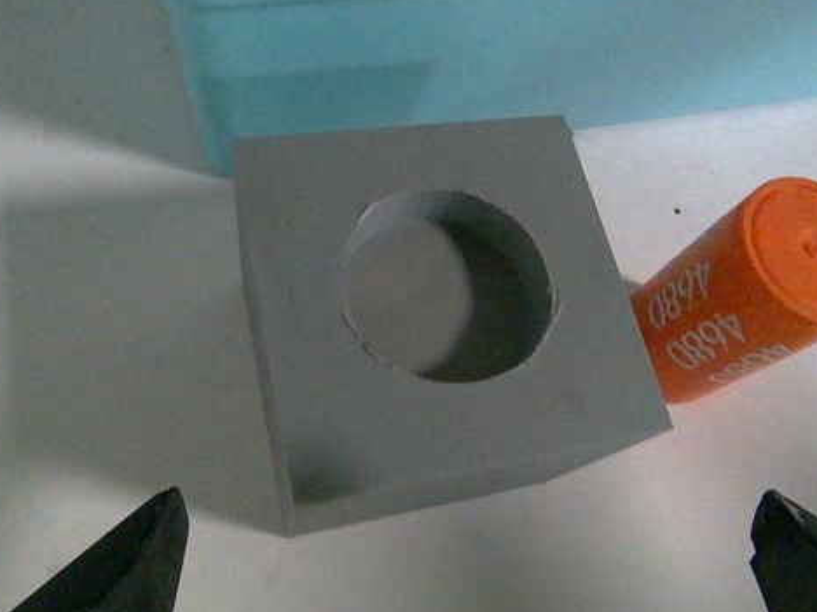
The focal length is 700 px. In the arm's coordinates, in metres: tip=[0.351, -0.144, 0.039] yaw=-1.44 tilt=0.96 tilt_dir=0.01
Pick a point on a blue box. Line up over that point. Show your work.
Blue box: at (316, 27)
Spot straight below the gripper: (340, 584)
Error right in the image ≈ -0.024 m
Error up in the image ≈ 0.131 m
Image right, in the arm's axes = (cos(yaw), sin(yaw)) = (cos(-1.44), sin(-1.44)) = (0.130, -0.991)
Image up, in the arm's axes = (-sin(yaw), cos(yaw)) = (0.991, 0.130)
Move = error right × image right + error up × image up = -0.024 × (0.130, -0.991) + 0.131 × (0.991, 0.130) = (0.127, 0.041) m
New position = tip + move = (0.351, -0.144) + (0.127, 0.041) = (0.478, -0.103) m
Distance to move = √(0.127² + 0.041²) = 0.133 m
Lined up before moving (within 0.02 m)? 0.133 ≥ 0.02, so no
